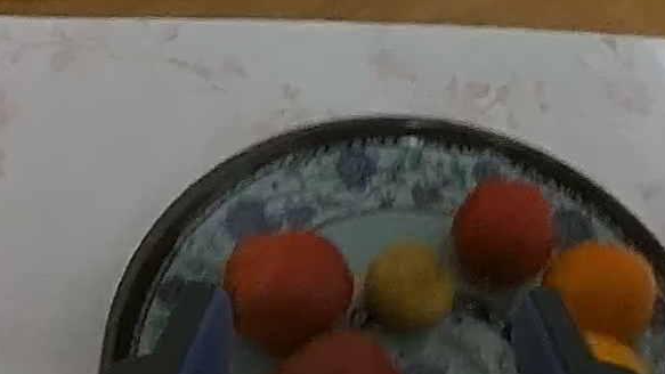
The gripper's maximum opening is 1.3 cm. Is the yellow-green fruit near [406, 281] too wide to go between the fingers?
Yes
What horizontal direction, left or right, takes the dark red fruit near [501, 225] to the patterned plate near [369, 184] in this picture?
Left
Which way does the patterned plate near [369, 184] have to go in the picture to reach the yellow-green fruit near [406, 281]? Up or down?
Down
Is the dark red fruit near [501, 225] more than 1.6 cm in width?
Yes
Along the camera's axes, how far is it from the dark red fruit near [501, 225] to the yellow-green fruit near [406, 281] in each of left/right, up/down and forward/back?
2.7 cm left, 1.3 cm down, 1.2 cm back
